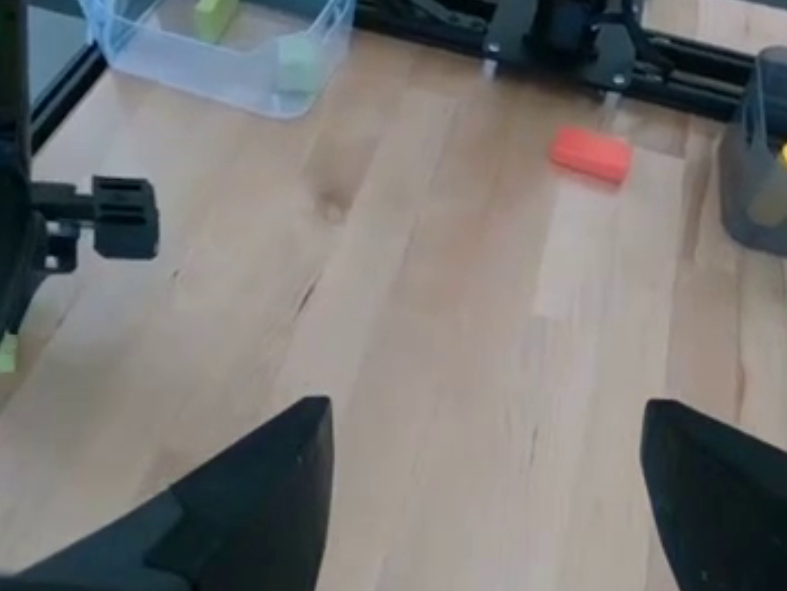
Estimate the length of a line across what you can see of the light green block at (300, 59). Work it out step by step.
True size ≈ 4.2 cm
Edges: (300, 36), (300, 92)
Apparent size = 92 - 36 = 56 px
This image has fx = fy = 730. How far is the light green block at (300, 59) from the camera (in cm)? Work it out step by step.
Distance from the camera = focal length · true size / apparent size = 730 · 4.2 / 56 = 54.8 cm
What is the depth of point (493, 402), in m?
0.450
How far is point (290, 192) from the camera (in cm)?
52.8
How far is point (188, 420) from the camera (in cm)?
42.6
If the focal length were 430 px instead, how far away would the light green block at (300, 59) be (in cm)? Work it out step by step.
Distance from the camera = focal length · true size / apparent size = 430 · 4.2 / 56 = 32.2 cm
